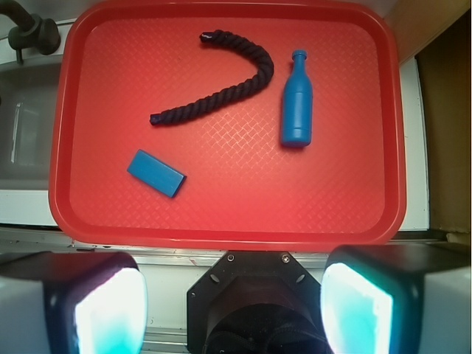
So how far away from us is the blue block in this picture? No need to be exact. About 28 cm from the camera.
how wide would u say the blue block is
No need to be exact. Something like 3 cm.
Say the depth of the blue bottle-shaped toy. No need to be exact. Somewhere near 27 cm.
Give me a length estimate for the blue block. No need to be exact. Approximately 6 cm.
What would a ruler say the blue bottle-shaped toy is, lengthwise? No need to be exact. around 11 cm
the blue bottle-shaped toy, width
No need to be exact. 3 cm, roughly.
